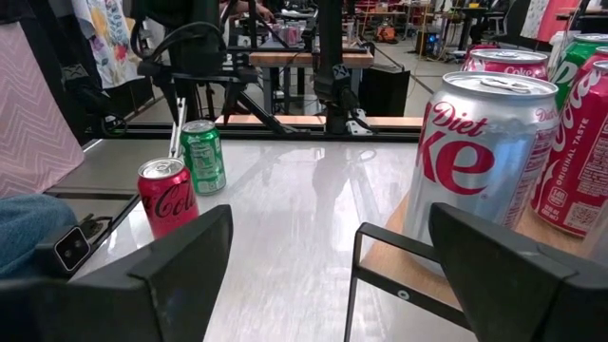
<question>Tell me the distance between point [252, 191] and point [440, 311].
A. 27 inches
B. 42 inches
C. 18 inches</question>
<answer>C.</answer>
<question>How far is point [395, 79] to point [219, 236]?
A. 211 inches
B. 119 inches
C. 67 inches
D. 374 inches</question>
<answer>B.</answer>
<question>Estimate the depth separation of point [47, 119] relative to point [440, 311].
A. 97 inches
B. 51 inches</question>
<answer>A.</answer>
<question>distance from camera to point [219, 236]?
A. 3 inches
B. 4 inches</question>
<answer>B.</answer>
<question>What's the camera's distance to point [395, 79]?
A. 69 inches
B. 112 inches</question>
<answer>B.</answer>
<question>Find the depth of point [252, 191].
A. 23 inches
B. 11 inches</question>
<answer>A.</answer>
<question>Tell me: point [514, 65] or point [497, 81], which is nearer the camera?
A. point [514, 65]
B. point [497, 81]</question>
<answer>B.</answer>
